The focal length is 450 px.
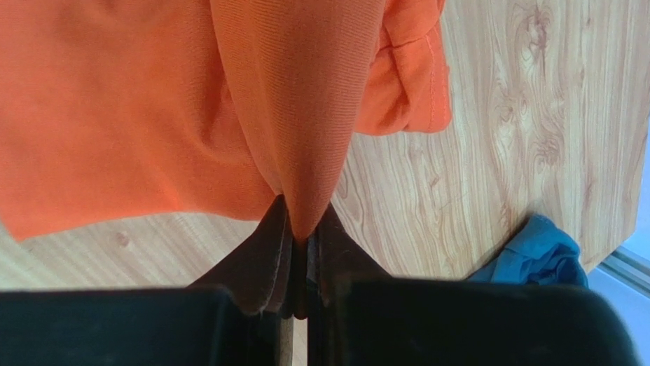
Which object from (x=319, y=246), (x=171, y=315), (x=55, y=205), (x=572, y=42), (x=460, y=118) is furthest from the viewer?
(x=572, y=42)

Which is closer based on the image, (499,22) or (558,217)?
(499,22)

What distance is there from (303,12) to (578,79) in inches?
13.12

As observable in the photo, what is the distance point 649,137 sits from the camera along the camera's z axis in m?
0.48

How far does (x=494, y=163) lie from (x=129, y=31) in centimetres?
28.3

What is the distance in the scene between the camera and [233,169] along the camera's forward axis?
211 mm

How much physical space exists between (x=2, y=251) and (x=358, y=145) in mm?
190

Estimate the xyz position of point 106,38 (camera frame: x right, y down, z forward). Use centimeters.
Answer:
(-8.8, -5.8, 17.2)

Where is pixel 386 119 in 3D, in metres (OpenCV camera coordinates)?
(0.035, -0.037, 0.261)

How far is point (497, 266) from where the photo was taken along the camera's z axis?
0.40m

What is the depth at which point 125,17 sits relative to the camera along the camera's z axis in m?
0.17

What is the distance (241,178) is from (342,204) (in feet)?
0.31

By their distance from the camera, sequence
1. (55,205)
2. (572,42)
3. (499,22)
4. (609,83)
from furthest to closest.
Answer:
(609,83) > (572,42) > (499,22) > (55,205)

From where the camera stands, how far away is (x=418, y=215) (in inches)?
13.35

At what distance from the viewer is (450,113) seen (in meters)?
0.30

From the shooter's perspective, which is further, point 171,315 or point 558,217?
point 558,217

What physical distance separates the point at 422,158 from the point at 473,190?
0.243 feet

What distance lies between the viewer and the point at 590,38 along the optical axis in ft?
1.15

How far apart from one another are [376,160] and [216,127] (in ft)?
0.40

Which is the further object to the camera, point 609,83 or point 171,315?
point 609,83

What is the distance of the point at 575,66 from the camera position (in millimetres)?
358

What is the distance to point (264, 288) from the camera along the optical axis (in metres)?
0.08

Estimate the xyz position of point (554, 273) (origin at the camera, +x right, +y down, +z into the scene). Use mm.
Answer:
(208, 81, 427)
